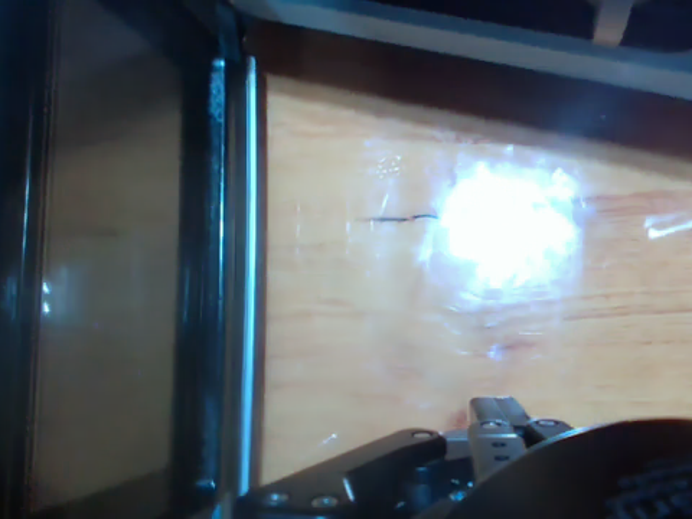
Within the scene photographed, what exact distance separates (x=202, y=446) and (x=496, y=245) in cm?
22.5

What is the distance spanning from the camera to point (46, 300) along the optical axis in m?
0.267

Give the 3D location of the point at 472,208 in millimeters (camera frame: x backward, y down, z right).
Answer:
(-440, -35, 86)

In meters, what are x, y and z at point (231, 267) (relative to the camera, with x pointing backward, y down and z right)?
(-0.423, 0.005, -0.073)

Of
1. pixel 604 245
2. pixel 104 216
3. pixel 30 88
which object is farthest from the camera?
pixel 604 245

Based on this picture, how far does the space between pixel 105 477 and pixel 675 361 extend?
0.330 m

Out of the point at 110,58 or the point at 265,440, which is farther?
the point at 265,440

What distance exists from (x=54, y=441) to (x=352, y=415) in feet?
0.707

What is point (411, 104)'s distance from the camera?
0.459m

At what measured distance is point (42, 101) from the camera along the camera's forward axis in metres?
0.266

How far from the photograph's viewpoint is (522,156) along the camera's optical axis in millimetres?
435

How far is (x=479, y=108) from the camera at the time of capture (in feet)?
1.465

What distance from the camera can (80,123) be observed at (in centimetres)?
29.9

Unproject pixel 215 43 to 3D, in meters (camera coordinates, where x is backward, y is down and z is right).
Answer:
(-0.417, -0.136, -0.082)

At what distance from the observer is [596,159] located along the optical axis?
1.387 ft

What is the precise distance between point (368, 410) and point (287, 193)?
0.537 feet

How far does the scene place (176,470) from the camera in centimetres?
38.0

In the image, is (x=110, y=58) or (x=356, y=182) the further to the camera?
(x=356, y=182)

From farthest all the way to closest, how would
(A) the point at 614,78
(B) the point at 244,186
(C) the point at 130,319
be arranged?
(B) the point at 244,186 → (A) the point at 614,78 → (C) the point at 130,319

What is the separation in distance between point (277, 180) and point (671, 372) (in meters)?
0.294

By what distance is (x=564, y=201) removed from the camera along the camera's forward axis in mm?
425

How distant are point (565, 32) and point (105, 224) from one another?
27.7 centimetres
